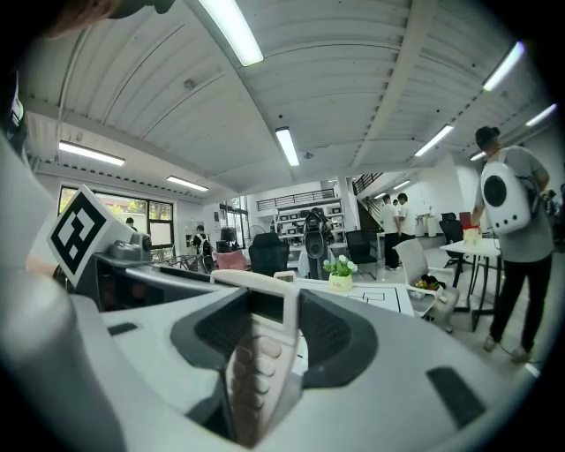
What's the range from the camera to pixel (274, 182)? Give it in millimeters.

around 4159 millimeters

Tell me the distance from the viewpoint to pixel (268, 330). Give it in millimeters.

around 86 millimeters

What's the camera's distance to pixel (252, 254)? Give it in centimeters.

around 158.9 centimeters

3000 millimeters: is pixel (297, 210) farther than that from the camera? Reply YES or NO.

YES

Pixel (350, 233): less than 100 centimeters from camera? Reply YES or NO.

NO

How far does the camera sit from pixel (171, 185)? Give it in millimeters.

around 3366 millimeters

